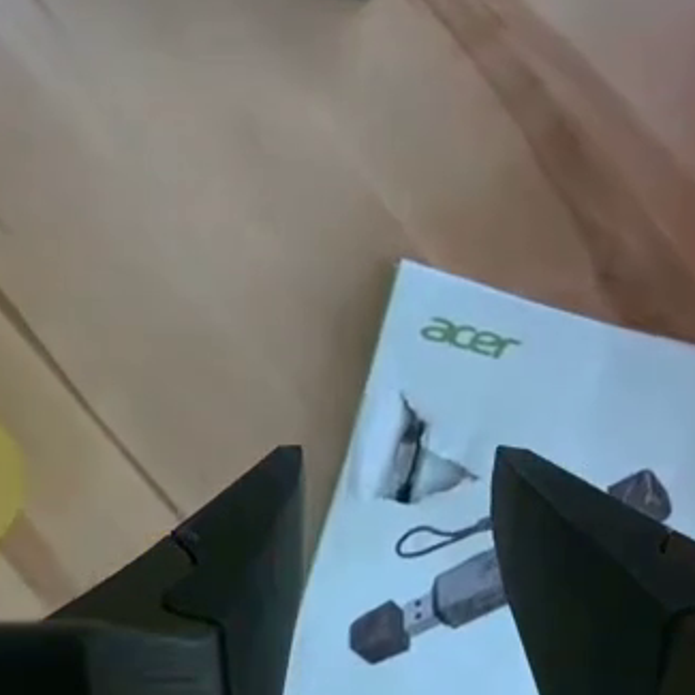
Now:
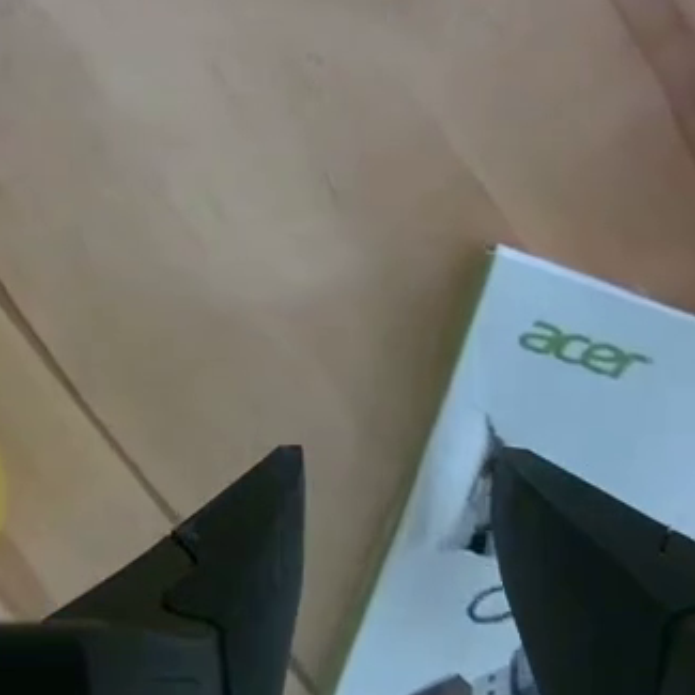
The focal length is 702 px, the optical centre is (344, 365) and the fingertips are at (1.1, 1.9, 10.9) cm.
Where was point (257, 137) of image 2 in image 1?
[214, 184]
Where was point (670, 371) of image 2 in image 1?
[537, 351]
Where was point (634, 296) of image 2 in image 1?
[507, 295]
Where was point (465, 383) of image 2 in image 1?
[382, 368]
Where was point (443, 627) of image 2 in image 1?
[377, 562]
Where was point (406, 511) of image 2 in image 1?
[343, 470]
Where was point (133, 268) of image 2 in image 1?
[121, 291]
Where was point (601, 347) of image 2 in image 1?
[484, 334]
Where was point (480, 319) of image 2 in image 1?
[390, 317]
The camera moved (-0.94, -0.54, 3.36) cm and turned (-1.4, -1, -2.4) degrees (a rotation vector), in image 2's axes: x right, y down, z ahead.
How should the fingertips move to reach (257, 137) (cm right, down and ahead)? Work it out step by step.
In image 1: (214, 184)
Lens distortion: small
Corrected for the turn = (214, 184) rotated by (1.4, 1, 2.4) degrees = (234, 161)
Parallax in y = 161 - 137 = 24 px
Pixels from centre = 161 - 365 = -204 px
Depth = (focal length * move down - pixels from centre * move ahead) / parallax = (702 * (-0.54) - (-204) * 3.36) / 24 = (-379.08 - (-685.44)) / 24 = 306.36 / 24 = 12.8 cm
Right of the camera = (x - centre x) * depth / focal length = (257 - 344) * 12.8 / 702 = -1.6 cm
Down from the camera = (y - centre y) * depth / focal length = (137 - 365) * 12.8 / 702 = -4.2 cm
From the fingertips = (right, down, depth) - fingertips = (-1.6, -4.2, 12.8) - (1.1, 1.9, 10.9) = (-2.7, -6.1, 1.9) cm
Would the fingertips close on that exact spot? no
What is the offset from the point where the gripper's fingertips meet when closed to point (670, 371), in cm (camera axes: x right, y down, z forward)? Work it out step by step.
In image 1: (537, 351)
Lens distortion: small
Corrected for the turn = (537, 351) rotated by (1.4, 1, 2.4) degrees = (551, 342)
Parallax in x = 551 - 670 = -119 px
Pixels from centre = 551 - 344 = 207 px
Depth = (focal length * move right - pixels from centre * move ahead) / parallax = (702 * (-0.94) - 207 * 3.36) / (-119) = (-659.88 - 695.52) / (-119) = -1355.4 / (-119) = 11.4 cm
Right of the camera = (x - centre x) * depth / focal length = (670 - 344) * 11.4 / 702 = 5.3 cm
Down from the camera = (y - centre y) * depth / focal length = (371 - 365) * 11.4 / 702 = 0.1 cm
From the fingertips = (right, down, depth) - fingertips = (5.3, 0.1, 11.4) - (1.1, 1.9, 10.9) = (4.2, -1.8, 0.5) cm
Would the fingertips close on that exact spot? maybe
